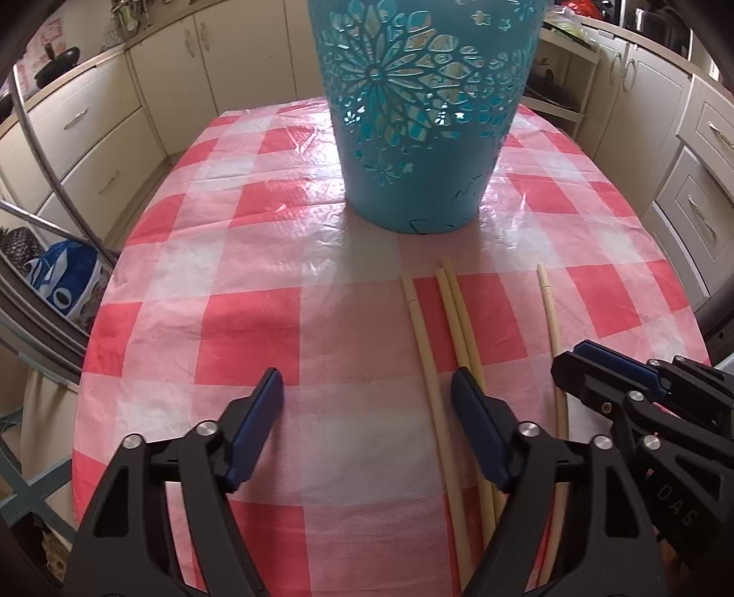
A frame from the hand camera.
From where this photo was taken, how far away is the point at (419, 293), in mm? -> 148 mm
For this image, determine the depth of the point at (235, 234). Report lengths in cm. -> 17.5 cm
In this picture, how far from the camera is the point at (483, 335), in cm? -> 13.4 cm
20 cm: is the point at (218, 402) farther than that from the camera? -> no
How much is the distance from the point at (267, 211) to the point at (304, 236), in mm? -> 41 mm
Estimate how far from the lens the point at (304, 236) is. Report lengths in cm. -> 17.3 cm
